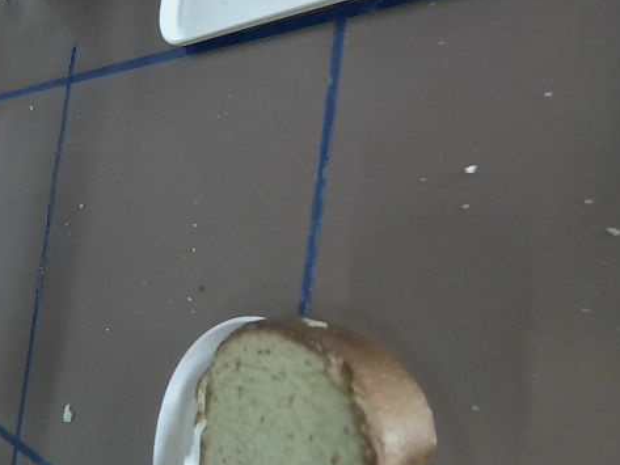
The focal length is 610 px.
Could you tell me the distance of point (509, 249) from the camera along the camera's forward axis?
294mm

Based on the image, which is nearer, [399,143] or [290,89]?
[399,143]

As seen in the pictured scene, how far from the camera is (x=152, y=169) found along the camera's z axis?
0.533 m

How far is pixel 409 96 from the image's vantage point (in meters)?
0.348

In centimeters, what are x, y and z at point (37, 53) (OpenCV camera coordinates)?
(-33.8, -22.3, 76.4)

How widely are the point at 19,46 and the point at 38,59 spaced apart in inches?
3.08

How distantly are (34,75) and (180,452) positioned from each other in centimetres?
55.1

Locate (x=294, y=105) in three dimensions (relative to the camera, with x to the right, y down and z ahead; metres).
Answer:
(-0.011, -0.087, 0.415)

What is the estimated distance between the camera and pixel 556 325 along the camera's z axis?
10.77 inches

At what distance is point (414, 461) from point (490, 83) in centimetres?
20.7

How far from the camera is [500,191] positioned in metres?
0.302

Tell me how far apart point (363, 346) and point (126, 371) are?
37.8cm

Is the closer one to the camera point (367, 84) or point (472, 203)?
point (472, 203)

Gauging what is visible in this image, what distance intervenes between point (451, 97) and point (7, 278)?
617 mm

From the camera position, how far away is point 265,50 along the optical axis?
444mm

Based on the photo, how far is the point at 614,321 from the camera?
0.843ft

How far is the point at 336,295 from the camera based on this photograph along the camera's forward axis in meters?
0.367

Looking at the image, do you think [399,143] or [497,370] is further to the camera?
[399,143]

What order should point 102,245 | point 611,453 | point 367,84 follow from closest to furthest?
point 611,453, point 367,84, point 102,245

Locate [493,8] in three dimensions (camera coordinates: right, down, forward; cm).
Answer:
(9.6, -11.7, 31.7)

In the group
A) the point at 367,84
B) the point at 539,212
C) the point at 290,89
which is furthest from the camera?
the point at 290,89

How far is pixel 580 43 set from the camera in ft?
0.927

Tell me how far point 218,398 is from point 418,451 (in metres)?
0.085
